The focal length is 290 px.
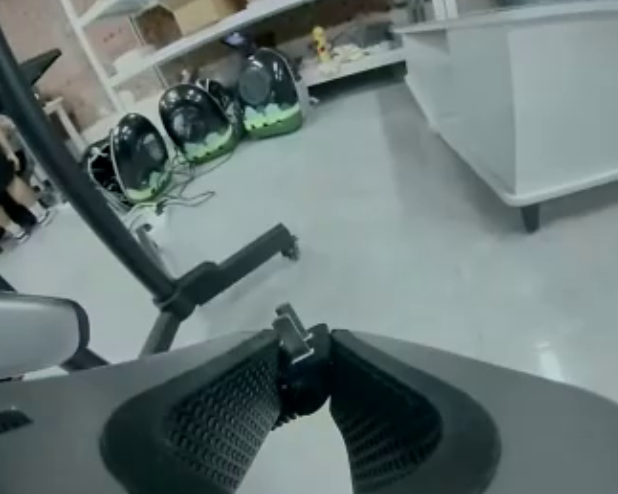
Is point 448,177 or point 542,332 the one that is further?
point 448,177

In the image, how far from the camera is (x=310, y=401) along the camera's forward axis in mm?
114

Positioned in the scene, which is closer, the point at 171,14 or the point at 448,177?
the point at 448,177

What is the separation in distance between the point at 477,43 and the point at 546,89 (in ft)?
0.54

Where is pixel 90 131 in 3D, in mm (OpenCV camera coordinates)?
(-2197, -1061, 2364)

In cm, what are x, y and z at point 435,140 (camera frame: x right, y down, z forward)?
(42.7, -34.4, 88.5)

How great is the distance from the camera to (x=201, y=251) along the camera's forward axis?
870mm

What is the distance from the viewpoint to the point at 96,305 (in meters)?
0.85

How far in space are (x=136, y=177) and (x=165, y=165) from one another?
16.5 cm

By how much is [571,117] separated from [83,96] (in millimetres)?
3352

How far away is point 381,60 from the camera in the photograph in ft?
4.16

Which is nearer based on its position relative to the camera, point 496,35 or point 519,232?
point 496,35

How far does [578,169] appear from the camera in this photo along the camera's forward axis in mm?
437

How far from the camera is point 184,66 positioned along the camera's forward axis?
191.7 cm

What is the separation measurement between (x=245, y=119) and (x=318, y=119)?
36.1cm

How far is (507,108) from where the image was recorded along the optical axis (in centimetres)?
41.6

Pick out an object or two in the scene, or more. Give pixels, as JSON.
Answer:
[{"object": "cable", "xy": [299, 376]}]

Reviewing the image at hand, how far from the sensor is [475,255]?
554 mm
